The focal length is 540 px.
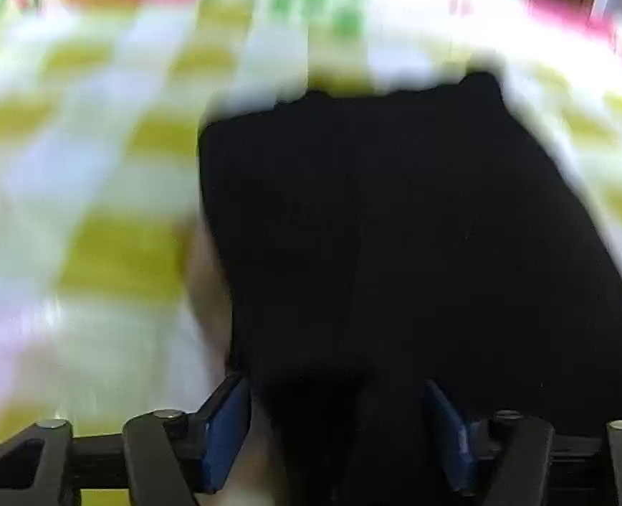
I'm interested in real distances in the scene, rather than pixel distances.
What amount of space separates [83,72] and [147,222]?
19.0 cm

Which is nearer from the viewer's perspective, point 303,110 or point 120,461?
point 120,461

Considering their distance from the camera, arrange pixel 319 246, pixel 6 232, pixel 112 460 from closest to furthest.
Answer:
pixel 112 460 < pixel 319 246 < pixel 6 232

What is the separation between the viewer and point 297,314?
0.540 feet

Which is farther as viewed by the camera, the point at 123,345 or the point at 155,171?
the point at 155,171

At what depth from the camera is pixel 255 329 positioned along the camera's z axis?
0.162m

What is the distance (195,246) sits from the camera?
23.5 centimetres

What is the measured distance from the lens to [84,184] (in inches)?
9.99

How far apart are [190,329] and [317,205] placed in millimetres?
67

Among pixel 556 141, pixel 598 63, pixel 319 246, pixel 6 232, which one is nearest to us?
pixel 319 246

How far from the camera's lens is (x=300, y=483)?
0.461 ft

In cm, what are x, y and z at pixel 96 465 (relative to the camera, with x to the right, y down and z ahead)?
(-4.1, 4.0, 9.0)

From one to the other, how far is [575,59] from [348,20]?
27.8 cm

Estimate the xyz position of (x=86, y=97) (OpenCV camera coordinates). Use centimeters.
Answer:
(-15.2, -10.5, 32.6)

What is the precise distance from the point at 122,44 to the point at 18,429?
349mm

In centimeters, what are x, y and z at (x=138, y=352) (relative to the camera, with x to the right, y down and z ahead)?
(-6.3, 3.6, 18.5)

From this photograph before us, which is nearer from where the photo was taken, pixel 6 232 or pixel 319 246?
pixel 319 246

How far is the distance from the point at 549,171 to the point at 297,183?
0.468 feet

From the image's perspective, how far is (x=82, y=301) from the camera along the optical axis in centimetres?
19.6

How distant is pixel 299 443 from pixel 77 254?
0.131 m

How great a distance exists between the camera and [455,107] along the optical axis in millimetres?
264

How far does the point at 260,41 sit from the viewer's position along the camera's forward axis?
0.441m

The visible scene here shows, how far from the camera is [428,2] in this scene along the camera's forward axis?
54.2 cm
